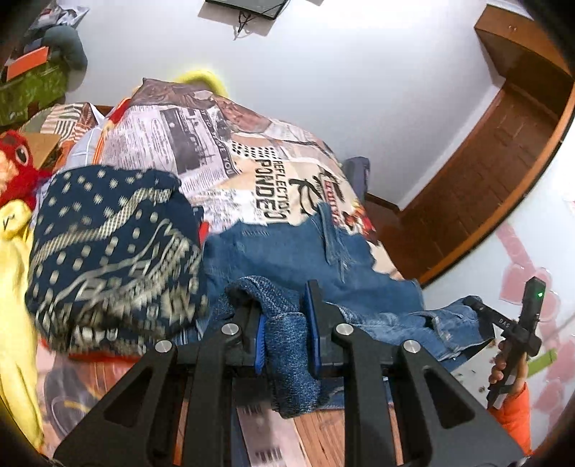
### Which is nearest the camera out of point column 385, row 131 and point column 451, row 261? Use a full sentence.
Between point column 385, row 131 and point column 451, row 261, the lens is nearest to point column 451, row 261.

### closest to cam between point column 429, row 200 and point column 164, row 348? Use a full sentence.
For point column 429, row 200 versus point column 164, row 348, closer to the camera is point column 164, row 348.

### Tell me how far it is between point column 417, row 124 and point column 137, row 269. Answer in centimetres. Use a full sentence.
Measured in 3D, the distance from point column 417, row 124 to point column 137, row 269 is 193.1 centimeters.

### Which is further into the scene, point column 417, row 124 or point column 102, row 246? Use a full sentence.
Between point column 417, row 124 and point column 102, row 246, the object deeper in the scene is point column 417, row 124.

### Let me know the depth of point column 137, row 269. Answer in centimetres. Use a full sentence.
The z-distance from the camera to point column 137, row 269 is 16.1 centimeters.

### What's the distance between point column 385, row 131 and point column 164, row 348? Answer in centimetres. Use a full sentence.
The direct distance between point column 385, row 131 and point column 164, row 348 works out to 178.2 centimeters.

